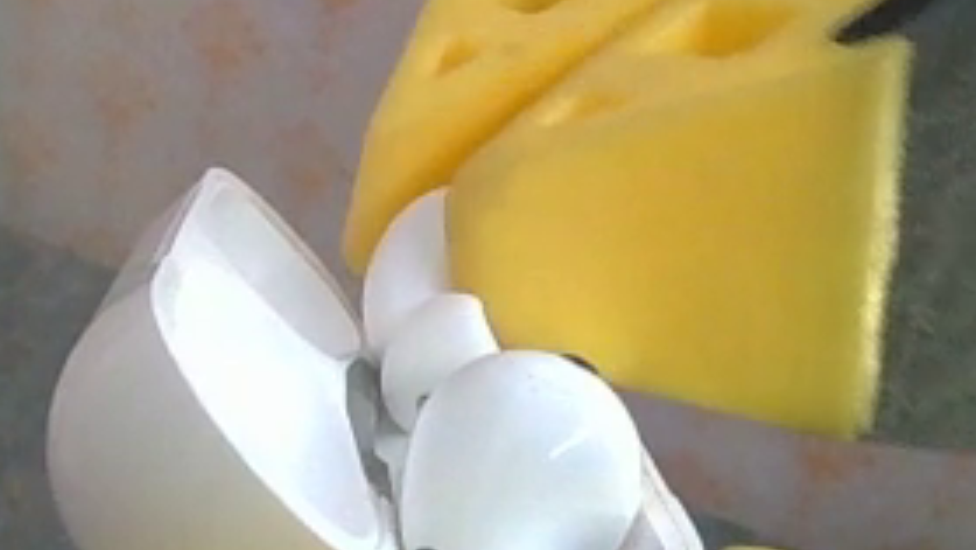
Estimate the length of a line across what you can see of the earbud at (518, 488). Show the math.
Real size ≈ 1.4 cm
Endpoints: (404, 488), (641, 488)
Size in the image = 641 − 404 = 237 px
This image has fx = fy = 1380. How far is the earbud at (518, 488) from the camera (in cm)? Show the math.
Distance = focal length × real size ÷ size in the image = 1380 × 1.4 ÷ 237 = 8.2 cm
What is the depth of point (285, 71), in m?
0.853
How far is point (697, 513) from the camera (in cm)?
77.3
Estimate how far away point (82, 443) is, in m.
0.073
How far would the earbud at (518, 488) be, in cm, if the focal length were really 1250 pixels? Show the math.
Distance = focal length × real size ÷ size in the image = 1250 × 1.4 ÷ 237 = 7.4 cm
